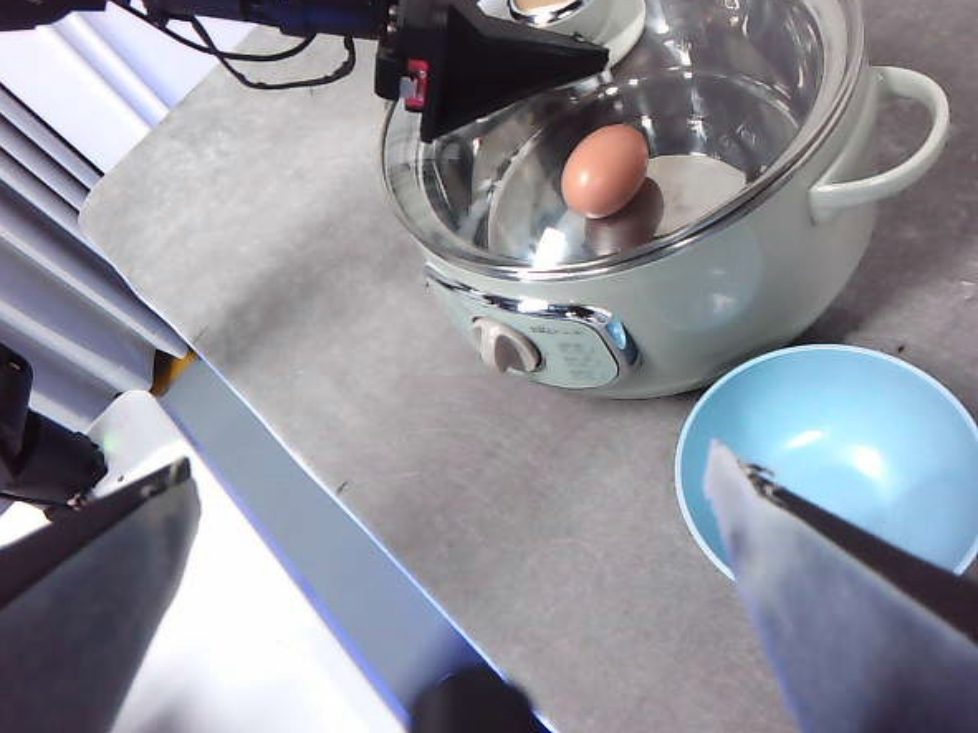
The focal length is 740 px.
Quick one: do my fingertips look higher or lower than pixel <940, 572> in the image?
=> higher
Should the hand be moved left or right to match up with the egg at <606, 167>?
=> right
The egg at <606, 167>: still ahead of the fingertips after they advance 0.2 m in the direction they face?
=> yes
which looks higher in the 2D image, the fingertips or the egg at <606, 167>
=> the egg at <606, 167>
